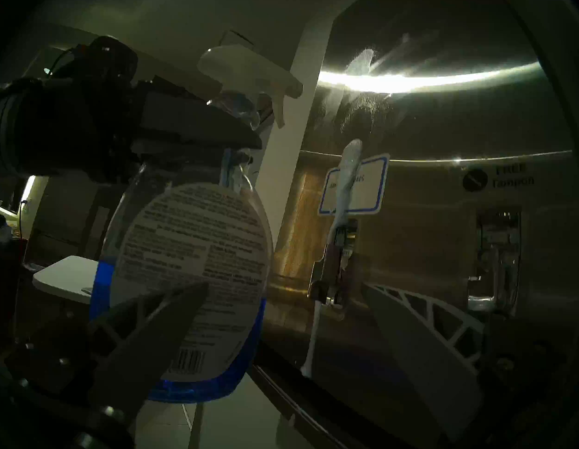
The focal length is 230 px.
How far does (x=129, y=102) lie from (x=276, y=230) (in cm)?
24.3

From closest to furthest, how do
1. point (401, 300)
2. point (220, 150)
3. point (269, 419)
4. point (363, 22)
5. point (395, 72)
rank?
1. point (401, 300)
2. point (220, 150)
3. point (395, 72)
4. point (269, 419)
5. point (363, 22)

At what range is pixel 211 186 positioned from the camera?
137mm

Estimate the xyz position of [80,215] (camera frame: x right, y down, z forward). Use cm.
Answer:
(-158.3, -6.5, 145.3)

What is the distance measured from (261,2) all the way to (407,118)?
5.559 feet

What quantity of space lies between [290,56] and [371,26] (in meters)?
1.616

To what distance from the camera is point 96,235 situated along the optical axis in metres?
1.435

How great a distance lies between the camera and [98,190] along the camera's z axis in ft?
4.758

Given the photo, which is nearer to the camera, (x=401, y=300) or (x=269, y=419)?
(x=401, y=300)

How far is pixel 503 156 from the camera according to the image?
4.61 inches

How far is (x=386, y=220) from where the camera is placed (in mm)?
180

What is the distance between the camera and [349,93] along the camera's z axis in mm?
281

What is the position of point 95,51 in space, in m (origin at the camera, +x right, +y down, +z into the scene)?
(-0.141, -0.127, 0.120)

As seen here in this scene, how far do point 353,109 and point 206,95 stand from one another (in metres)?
2.100

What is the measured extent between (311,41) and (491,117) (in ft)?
2.401

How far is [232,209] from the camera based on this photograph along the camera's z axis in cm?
14.0

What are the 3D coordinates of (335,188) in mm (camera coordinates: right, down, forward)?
(51, -39, 246)

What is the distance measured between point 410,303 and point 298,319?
165 millimetres

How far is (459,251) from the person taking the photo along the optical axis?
0.420ft

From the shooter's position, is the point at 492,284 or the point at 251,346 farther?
the point at 251,346

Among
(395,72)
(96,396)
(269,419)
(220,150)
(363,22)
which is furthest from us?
(363,22)

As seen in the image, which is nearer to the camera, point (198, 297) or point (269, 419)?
point (198, 297)

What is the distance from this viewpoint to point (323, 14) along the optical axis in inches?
25.37
